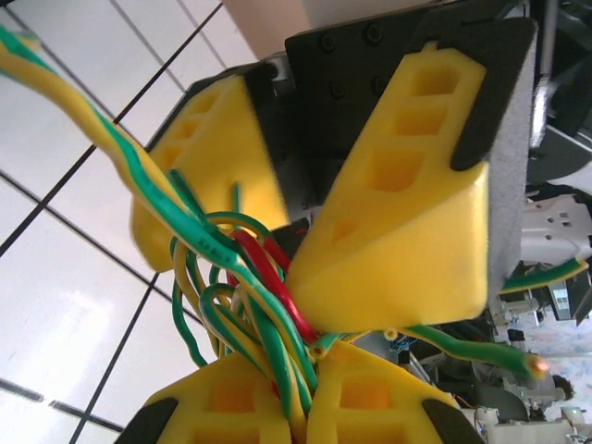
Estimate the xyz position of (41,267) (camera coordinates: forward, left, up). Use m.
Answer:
(0.232, 0.162, -0.028)

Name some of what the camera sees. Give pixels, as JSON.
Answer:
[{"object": "cables", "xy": [251, 278]}]

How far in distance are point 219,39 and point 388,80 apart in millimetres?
424

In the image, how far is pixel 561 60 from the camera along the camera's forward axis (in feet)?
0.539

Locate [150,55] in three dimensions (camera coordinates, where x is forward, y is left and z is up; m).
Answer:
(0.357, 0.141, 0.165)

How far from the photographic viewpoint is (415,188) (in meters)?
0.061

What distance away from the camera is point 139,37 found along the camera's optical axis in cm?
35.0

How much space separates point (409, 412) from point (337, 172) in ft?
0.336

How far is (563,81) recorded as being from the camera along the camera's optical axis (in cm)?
17.0

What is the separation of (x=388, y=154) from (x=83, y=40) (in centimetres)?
32.6

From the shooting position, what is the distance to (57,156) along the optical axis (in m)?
0.257

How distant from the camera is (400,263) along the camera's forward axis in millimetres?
63

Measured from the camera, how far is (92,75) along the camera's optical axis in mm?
295

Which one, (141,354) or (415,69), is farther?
(141,354)

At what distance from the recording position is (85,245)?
0.854ft

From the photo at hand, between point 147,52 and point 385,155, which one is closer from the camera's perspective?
point 385,155

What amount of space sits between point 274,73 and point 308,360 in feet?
0.329

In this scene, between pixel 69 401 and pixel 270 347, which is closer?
pixel 270 347
